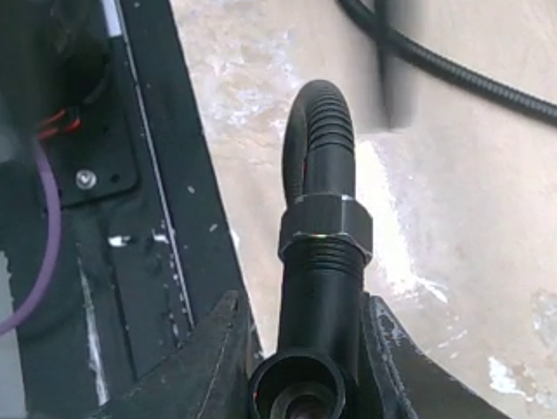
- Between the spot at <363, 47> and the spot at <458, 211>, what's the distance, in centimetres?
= 14.6
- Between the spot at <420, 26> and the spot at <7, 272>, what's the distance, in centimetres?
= 34.4
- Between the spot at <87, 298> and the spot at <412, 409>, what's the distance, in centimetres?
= 39.1
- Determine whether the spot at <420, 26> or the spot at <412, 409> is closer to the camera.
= spot at <412, 409>
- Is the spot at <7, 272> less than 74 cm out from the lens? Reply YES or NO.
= YES
